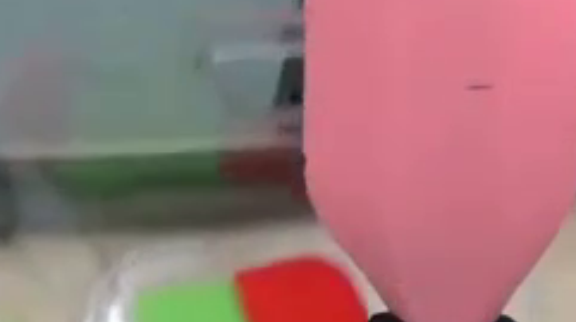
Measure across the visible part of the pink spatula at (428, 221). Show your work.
Physical size ~ 2.9 cm
Opposite edges: (323, 221), (560, 221)
Apparent size = 560 - 323 = 237 px
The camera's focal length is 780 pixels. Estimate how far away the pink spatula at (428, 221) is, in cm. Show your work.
Depth = focal length * physical size / apparent size = 780 * 2.9 / 237 = 9.5 cm
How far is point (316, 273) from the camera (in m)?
0.225
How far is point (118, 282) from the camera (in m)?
0.218
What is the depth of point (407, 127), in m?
0.093
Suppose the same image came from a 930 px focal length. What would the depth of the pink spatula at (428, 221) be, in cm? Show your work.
Depth = focal length * physical size / apparent size = 930 * 2.9 / 237 = 11.4 cm
